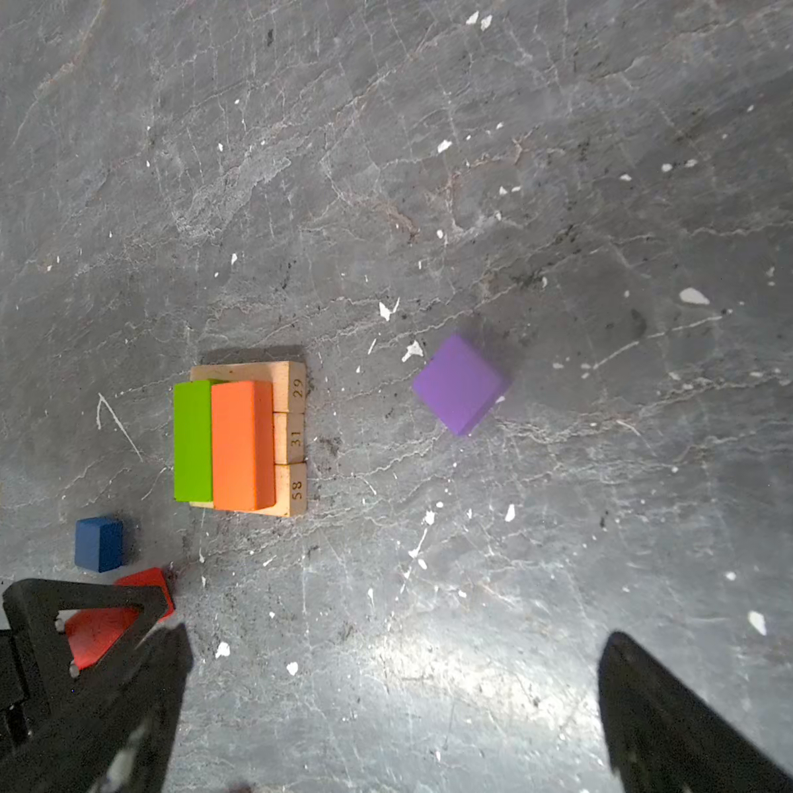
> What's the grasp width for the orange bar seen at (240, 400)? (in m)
0.033 metres
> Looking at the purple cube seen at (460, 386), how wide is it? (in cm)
3.1 centimetres
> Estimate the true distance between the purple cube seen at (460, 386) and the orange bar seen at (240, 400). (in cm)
11.0 centimetres
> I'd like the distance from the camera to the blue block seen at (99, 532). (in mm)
295 millimetres
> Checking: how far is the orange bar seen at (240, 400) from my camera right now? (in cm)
22.0 centimetres
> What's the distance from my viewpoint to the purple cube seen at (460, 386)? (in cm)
18.2 centimetres
